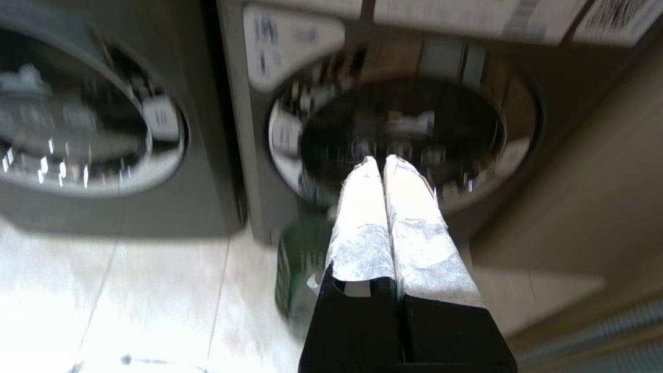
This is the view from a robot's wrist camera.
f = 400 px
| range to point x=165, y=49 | 659 mm |
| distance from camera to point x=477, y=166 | 855 mm |
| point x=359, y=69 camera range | 643 mm |
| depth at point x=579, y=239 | 1070 mm |
